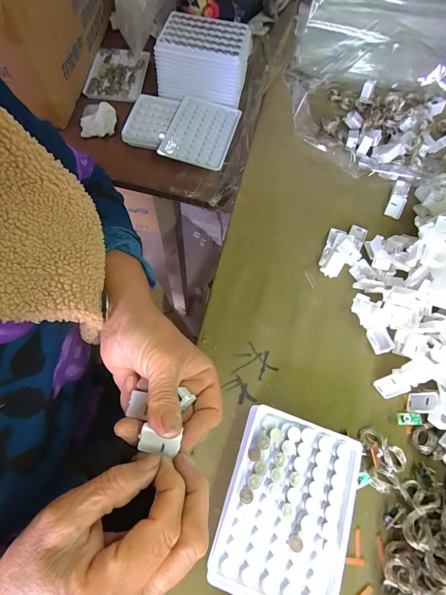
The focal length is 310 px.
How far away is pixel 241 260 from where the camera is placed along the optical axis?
35.3cm

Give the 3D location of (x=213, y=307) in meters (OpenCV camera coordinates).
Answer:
(-0.010, 0.011, 0.325)

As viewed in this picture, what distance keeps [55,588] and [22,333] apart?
0.506ft

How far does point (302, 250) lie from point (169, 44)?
36.2cm

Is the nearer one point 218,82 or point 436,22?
point 218,82

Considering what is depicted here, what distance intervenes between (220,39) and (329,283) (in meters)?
0.397

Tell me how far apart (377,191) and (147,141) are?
330mm

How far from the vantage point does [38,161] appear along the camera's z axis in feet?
0.678

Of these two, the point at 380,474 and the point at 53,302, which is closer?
the point at 53,302

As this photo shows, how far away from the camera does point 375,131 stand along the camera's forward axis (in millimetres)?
414

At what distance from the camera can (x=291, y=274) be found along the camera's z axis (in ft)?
1.148

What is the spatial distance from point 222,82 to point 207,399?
45.7 centimetres

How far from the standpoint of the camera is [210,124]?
0.470m

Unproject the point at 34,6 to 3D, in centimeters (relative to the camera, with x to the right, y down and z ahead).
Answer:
(-22.5, -34.7, 36.7)

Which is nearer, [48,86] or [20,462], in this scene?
[20,462]

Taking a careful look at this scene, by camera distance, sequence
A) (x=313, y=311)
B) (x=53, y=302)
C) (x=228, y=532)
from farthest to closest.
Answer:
(x=313, y=311) → (x=228, y=532) → (x=53, y=302)

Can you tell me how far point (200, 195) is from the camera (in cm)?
43.7

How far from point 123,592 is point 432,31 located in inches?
32.03

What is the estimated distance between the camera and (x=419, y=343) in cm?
29.8

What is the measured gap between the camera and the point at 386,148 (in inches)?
15.34

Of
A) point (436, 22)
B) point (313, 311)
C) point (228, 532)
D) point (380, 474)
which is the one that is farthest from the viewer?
point (436, 22)

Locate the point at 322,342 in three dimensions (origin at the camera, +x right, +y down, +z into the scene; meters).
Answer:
(0.105, 0.047, 0.324)

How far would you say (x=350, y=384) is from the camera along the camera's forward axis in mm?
308
